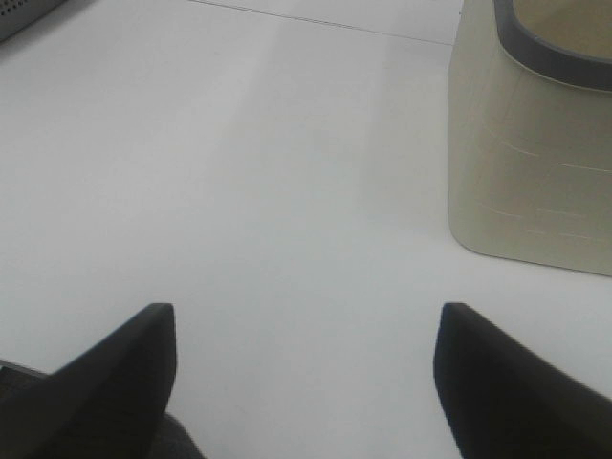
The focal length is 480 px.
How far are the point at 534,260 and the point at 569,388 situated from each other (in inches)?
13.82

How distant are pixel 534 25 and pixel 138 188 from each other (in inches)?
16.27

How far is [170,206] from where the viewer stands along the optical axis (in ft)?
1.410

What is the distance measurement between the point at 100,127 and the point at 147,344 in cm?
44.8

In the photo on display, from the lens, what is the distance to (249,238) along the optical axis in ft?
1.346

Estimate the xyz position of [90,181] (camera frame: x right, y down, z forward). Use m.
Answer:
(-0.199, -0.029, 0.444)

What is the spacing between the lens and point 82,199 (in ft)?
1.409

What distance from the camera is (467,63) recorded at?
1.396ft

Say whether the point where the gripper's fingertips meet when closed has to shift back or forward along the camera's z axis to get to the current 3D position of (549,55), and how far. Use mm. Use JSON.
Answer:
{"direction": "forward", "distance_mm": 140}

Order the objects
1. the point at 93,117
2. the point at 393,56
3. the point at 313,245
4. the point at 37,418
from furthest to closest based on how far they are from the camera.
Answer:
1. the point at 393,56
2. the point at 93,117
3. the point at 313,245
4. the point at 37,418

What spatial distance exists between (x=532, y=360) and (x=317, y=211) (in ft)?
1.135

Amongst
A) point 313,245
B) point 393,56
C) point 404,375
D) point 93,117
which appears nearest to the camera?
point 404,375

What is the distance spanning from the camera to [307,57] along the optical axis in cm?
59.9

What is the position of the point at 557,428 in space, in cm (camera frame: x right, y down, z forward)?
(3.6, 3.1, 7.0)

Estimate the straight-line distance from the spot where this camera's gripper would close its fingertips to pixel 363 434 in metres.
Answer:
0.224

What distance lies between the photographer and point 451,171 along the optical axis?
0.446 m

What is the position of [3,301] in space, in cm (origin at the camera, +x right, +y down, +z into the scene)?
(-22.5, 6.6, 36.0)

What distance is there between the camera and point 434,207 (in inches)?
17.50

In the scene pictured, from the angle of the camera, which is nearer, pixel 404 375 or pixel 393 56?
pixel 404 375

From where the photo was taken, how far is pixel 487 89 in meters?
0.318

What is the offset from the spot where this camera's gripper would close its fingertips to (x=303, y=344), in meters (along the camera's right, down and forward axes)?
(-0.002, 0.065, 0.229)

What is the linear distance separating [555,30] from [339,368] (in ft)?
1.287

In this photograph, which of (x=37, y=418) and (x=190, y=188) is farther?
(x=190, y=188)

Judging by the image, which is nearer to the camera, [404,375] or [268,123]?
[404,375]

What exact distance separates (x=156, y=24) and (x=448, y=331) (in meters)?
0.632

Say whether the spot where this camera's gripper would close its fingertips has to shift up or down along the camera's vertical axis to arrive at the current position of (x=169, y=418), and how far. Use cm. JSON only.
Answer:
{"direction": "down", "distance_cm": 10.1}

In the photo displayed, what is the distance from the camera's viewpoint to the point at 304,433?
31.0cm
